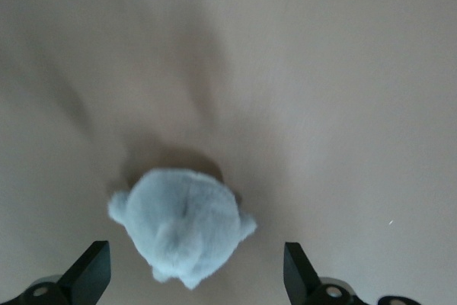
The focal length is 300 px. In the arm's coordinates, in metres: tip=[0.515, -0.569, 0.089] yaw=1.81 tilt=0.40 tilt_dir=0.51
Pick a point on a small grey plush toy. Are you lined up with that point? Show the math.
Small grey plush toy: at (181, 218)
Going straight down, the gripper lands at: (191, 197)
Error right in the image ≈ -0.008 m
Error up in the image ≈ -0.009 m
Image right, in the arm's axes = (cos(yaw), sin(yaw)) = (cos(1.81), sin(1.81)) = (-0.237, 0.972)
Image up, in the arm's axes = (-sin(yaw), cos(yaw)) = (-0.972, -0.237)
Move = error right × image right + error up × image up = -0.008 × (-0.237, 0.972) + (-0.009) × (-0.972, -0.237) = (0.011, -0.006) m
Target = tip + move = (0.515, -0.569) + (0.011, -0.006) = (0.526, -0.575) m
Length of the move = √(0.011² + (-0.006)²) = 0.013 m
Lined up (within 0.02 m)? 0.013 < 0.02, so yes
